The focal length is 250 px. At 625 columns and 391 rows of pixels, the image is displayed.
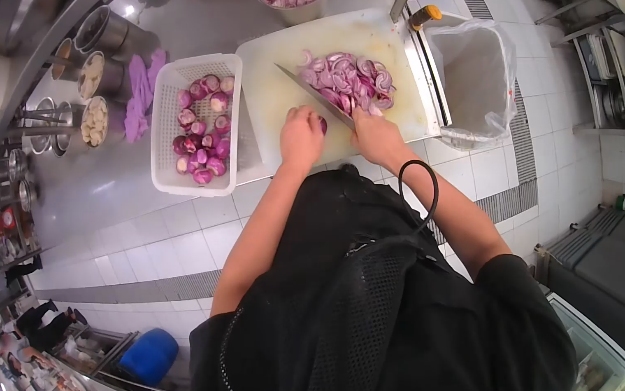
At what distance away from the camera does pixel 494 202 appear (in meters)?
1.328

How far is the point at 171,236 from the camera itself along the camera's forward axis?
1543 millimetres

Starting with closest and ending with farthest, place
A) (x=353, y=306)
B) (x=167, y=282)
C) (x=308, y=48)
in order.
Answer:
(x=353, y=306) → (x=308, y=48) → (x=167, y=282)

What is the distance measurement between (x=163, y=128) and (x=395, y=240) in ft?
1.903

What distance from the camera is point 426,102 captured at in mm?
535

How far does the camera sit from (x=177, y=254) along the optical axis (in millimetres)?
1598

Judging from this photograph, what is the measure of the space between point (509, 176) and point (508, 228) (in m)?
0.365

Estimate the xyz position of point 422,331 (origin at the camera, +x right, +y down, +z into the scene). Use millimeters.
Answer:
(92, 115, 177)

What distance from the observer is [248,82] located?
1.746 feet

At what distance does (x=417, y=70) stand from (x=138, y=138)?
2.557ft

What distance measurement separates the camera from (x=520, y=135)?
3.959ft

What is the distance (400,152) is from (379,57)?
0.825 ft

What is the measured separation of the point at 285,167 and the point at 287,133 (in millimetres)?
66

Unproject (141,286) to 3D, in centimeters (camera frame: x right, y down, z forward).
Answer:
(-141.8, 74.8, 164.1)

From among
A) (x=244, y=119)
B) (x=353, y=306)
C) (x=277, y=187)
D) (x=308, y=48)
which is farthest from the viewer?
(x=244, y=119)

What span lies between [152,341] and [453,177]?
96.17 inches

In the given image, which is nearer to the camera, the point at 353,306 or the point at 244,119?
the point at 353,306

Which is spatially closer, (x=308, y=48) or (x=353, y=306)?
(x=353, y=306)

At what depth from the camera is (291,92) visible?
0.529 metres

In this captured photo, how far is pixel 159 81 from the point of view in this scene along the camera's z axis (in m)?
0.483

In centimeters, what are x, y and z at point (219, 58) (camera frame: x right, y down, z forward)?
(-20.5, -29.8, 46.9)

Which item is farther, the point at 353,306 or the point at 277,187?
the point at 277,187

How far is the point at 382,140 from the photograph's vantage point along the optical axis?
414mm
